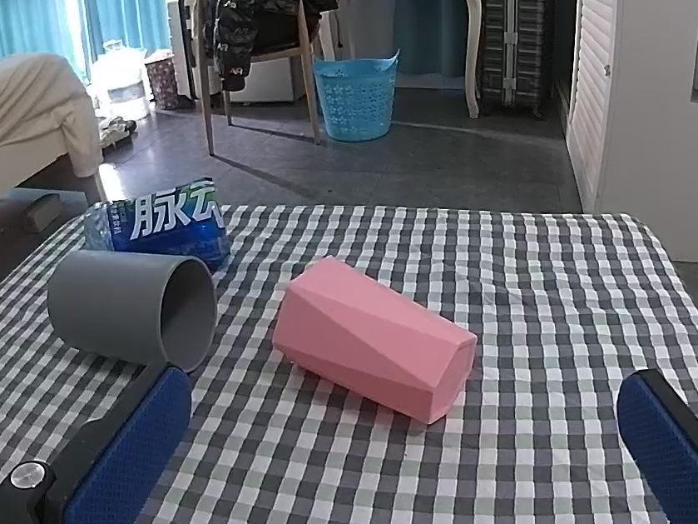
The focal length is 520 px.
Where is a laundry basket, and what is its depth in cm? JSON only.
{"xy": [353, 87], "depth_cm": 196.2}
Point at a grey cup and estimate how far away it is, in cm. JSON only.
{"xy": [141, 308], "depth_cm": 25.6}
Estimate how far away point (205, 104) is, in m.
1.925
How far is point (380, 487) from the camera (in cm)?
22.4
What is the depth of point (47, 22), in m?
2.710
